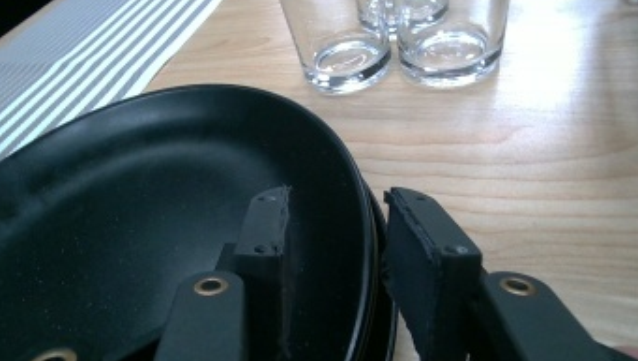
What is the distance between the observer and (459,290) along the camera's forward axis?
7.0 centimetres

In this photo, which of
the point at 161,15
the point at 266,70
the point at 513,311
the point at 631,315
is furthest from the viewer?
the point at 161,15

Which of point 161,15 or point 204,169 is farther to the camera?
point 161,15

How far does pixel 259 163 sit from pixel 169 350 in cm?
13.5

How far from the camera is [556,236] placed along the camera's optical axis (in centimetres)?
15.8

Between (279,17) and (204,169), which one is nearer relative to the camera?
(204,169)

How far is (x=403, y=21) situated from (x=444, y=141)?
67 mm

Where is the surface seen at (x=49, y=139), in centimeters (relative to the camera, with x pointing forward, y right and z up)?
(20.6, -14.0, 2.1)

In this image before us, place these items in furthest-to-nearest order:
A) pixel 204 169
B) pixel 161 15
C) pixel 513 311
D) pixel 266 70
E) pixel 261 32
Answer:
pixel 161 15 > pixel 261 32 > pixel 266 70 > pixel 204 169 > pixel 513 311

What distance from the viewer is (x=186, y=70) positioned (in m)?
0.32

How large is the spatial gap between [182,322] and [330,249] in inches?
3.08

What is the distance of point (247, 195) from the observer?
0.18 metres

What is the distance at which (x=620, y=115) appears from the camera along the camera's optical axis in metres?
0.19

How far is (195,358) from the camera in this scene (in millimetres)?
51

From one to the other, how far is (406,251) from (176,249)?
0.12 m

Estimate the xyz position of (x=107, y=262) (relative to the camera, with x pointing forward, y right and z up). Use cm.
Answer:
(18.0, -9.6, -3.8)

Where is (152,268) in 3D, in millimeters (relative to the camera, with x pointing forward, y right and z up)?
(173, -72, -38)

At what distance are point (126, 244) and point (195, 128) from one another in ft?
0.21

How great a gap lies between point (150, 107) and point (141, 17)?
279 millimetres

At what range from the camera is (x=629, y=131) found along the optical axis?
183 mm

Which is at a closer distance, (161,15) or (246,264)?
(246,264)

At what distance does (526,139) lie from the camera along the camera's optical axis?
19.4 cm

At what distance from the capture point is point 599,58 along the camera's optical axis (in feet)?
0.72
